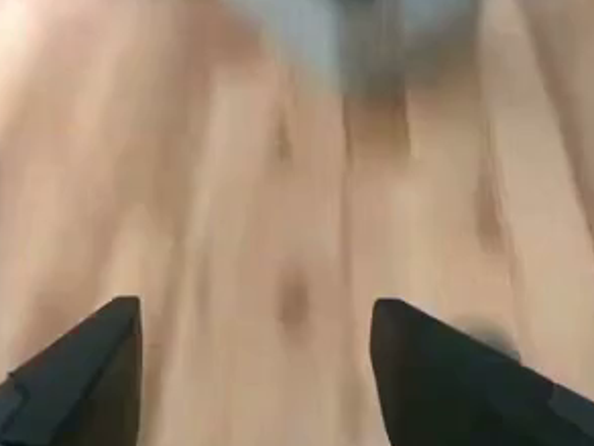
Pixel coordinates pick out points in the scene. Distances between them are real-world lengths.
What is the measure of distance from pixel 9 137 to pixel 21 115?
0.084ft

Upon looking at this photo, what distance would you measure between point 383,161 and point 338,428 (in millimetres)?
178

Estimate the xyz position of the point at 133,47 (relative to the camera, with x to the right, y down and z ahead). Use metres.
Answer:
(-0.136, -0.145, 0.531)

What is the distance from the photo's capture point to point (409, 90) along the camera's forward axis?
1.546ft

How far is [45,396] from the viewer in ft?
0.22

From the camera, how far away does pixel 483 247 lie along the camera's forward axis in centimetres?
38.3

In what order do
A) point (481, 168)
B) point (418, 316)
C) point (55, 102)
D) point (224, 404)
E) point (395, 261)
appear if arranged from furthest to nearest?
point (55, 102) > point (481, 168) > point (395, 261) > point (224, 404) > point (418, 316)

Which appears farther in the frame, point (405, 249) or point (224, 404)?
point (405, 249)

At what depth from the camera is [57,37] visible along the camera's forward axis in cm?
54.9

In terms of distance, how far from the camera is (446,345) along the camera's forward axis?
3.51 inches

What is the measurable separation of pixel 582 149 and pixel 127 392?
39.5 cm

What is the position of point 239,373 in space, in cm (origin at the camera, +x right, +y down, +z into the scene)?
(-3.1, 7.8, 34.2)

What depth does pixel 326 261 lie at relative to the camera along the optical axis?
38.3 centimetres

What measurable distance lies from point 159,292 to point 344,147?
155 mm

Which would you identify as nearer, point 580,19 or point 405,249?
point 405,249

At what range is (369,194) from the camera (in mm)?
413

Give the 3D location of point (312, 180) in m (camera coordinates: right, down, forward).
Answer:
(0.008, -0.027, 0.424)

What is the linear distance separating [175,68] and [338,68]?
0.13 metres

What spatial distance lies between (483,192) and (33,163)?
30.2 cm

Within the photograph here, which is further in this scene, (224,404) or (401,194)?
(401,194)

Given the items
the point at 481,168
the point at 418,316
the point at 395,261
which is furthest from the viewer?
the point at 481,168

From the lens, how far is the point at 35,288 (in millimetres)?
383

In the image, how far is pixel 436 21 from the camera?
469 millimetres
